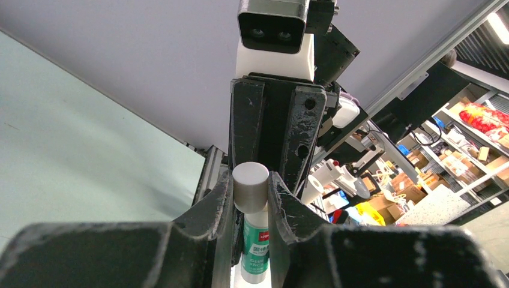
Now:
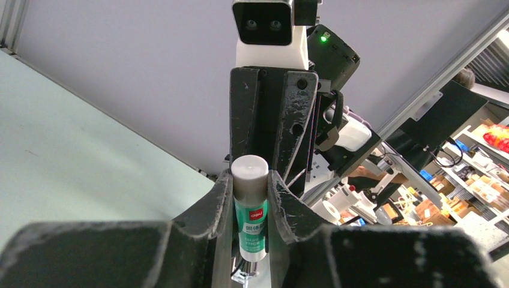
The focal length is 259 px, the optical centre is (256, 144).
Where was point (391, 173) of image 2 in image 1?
[374, 149]
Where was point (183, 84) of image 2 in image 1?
[170, 55]
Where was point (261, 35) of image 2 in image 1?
moved
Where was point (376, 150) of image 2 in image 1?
[361, 127]
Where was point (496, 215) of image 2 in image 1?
[462, 188]
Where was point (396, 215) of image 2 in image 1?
[373, 187]
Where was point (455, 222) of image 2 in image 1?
[425, 194]
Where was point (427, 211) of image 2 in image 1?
[401, 183]
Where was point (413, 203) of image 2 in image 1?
[390, 175]
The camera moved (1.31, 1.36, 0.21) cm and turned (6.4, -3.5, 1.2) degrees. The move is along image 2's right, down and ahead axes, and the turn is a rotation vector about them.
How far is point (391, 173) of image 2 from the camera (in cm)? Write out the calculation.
In image 1: (374, 149)
Lens distortion: small
Without the rotation = (374, 149) rotated by (-6.4, 3.5, -1.2) degrees = (395, 176)
Shift in x = 395 - 391 = 4 px, too small to triangulate
Depth by eye ~ 100.1 cm
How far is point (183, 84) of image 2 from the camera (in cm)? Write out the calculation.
In image 1: (170, 55)
Lens distortion: small
Without the rotation = (170, 55) rotated by (-6.4, 3.5, -1.2) degrees = (188, 89)
Shift in x = 188 - 183 = 5 px, too small to triangulate
Depth by eye ~ 77.3 cm
